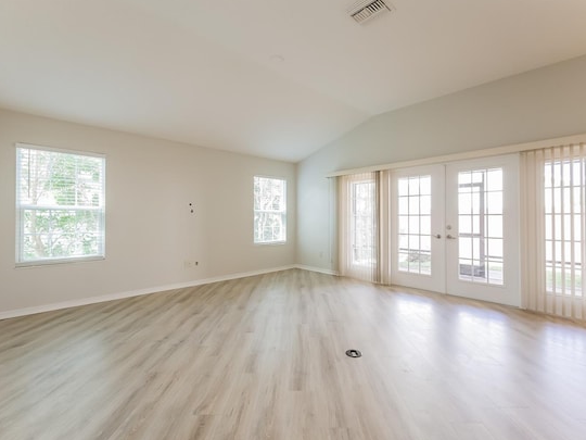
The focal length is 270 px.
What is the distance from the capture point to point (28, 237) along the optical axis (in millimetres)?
3437

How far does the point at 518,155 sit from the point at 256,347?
13.1ft

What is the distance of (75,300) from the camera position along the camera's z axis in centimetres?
369

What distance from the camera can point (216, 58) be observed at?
10.3ft

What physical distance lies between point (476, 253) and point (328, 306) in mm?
2291

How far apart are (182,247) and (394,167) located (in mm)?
3922

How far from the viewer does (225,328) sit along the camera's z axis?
116 inches

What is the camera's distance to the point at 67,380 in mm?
1973

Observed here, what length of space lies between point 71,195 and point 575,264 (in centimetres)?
637

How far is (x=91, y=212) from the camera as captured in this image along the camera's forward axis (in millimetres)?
3882

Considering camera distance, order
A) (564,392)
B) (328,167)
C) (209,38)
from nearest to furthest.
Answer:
1. (564,392)
2. (209,38)
3. (328,167)

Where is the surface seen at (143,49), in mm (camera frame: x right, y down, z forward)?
(-1530, -1742, 2833)

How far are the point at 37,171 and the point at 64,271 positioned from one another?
133 centimetres

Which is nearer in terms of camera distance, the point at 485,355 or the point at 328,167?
the point at 485,355

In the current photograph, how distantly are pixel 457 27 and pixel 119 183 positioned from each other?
4.64 m

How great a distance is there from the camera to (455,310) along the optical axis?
350 centimetres

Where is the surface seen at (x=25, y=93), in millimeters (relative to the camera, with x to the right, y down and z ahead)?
(-2997, -1406, 3089)

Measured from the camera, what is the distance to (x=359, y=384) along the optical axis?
193 cm

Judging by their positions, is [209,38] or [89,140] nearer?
[209,38]

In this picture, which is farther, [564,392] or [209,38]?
[209,38]

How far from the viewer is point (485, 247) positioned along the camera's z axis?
3855mm

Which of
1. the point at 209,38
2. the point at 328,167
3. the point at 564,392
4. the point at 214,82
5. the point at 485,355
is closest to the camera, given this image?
the point at 564,392

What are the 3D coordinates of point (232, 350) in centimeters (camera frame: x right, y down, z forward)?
(-54, 117, 245)
